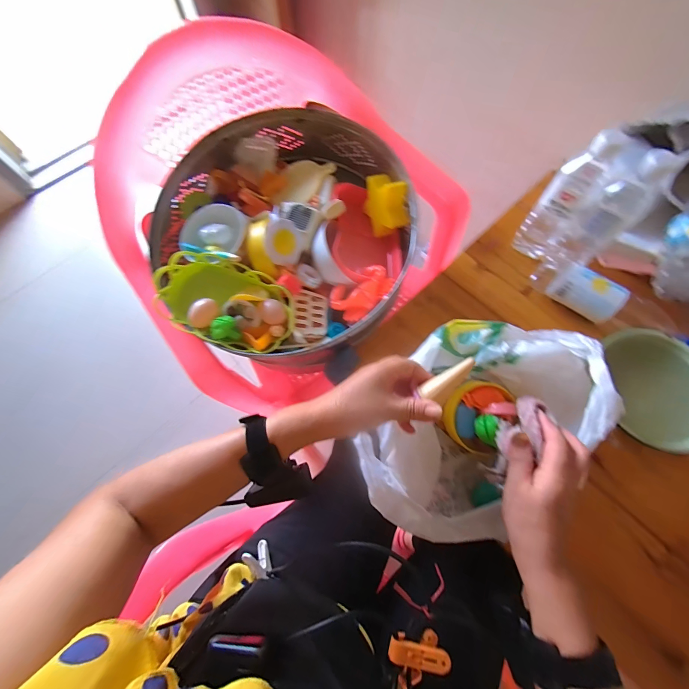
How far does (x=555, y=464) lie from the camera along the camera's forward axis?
33.0 centimetres

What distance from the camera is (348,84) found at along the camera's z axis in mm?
592

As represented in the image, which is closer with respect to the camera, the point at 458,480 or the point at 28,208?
the point at 458,480

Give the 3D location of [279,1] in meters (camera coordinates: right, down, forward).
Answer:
(-0.168, -0.881, 0.834)

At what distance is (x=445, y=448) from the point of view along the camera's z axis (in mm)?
460

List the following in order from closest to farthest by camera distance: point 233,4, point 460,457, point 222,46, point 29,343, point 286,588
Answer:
point 286,588, point 460,457, point 222,46, point 233,4, point 29,343

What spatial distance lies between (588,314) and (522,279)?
0.117 m

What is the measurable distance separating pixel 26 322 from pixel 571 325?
5.669 ft

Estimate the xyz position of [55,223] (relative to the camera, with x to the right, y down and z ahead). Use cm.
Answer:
(-108.6, -45.4, 122.2)

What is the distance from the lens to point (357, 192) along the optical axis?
1.818 ft

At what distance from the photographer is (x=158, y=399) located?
1.531m

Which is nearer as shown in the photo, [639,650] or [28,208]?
[639,650]

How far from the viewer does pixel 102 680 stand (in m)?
0.153

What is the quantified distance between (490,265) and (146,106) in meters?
0.619

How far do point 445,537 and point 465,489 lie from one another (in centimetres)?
8.1

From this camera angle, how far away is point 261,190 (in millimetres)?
564

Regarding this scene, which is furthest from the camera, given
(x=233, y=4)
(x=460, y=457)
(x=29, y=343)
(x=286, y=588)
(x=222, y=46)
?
(x=29, y=343)

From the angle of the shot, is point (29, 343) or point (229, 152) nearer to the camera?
point (229, 152)

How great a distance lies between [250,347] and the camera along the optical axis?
1.544 ft

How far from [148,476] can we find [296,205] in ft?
1.346

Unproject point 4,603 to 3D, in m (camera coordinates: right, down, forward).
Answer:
(-0.199, 0.151, 0.189)

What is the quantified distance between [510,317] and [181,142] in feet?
2.072

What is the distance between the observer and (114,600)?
9.73 inches
